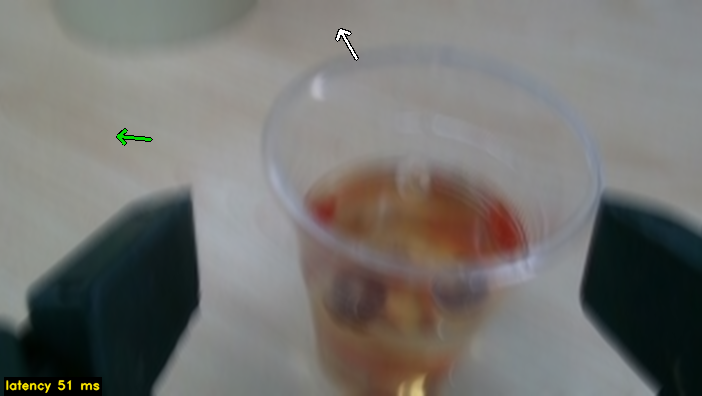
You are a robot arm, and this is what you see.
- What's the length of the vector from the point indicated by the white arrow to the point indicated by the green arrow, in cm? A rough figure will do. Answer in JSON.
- {"value_cm": 16}
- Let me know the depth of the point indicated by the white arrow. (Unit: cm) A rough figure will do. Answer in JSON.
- {"value_cm": 32}
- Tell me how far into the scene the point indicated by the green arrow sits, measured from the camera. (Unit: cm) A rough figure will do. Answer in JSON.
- {"value_cm": 24}
